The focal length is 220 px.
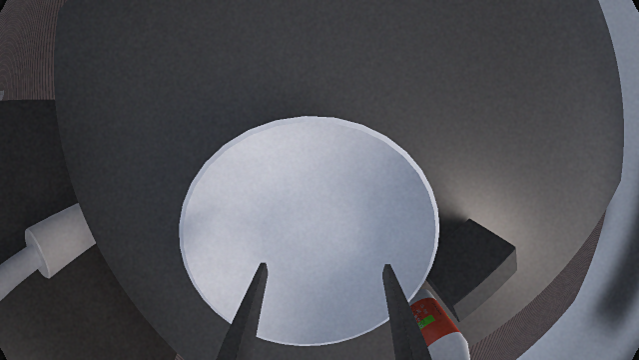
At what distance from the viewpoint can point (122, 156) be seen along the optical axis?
5.57 inches

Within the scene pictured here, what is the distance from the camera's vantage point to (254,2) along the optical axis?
0.126m

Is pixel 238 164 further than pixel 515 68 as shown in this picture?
No

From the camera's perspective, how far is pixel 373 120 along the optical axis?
0.155 metres

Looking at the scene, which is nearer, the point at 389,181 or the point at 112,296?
the point at 389,181

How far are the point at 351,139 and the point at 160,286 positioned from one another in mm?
231

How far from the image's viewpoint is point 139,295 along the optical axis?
0.571 feet

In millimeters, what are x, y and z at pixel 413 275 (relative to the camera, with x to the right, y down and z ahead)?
(72, 73, 151)

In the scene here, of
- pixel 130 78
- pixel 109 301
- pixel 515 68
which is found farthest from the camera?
pixel 109 301

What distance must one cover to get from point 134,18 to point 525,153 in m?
0.419

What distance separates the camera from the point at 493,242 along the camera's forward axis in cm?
14.1

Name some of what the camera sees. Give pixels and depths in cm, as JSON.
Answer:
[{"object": "bottle", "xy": [438, 328], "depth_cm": 14.3}, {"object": "box", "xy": [470, 268], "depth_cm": 14.0}, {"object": "bowl", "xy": [309, 227], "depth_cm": 16.5}]

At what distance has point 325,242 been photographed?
6.67 inches

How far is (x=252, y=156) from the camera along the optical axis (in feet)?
0.423

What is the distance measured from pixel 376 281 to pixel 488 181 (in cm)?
14.5

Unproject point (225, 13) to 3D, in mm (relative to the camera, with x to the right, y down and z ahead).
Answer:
(-71, -125, 126)

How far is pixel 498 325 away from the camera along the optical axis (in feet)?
0.832

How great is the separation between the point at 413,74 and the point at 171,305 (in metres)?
0.320
